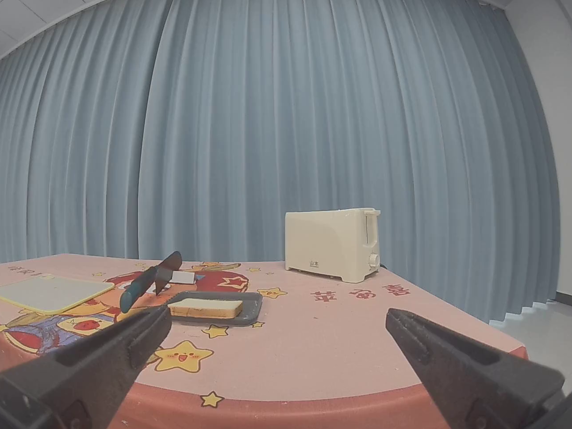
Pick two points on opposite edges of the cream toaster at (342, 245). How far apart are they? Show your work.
Physical size ≈ 23.3 cm
Endpoints: (285, 245), (378, 245)
Size in the image = 378 − 285 = 93 px
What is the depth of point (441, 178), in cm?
118.0
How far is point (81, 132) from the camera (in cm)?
123.2
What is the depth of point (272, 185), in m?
1.197
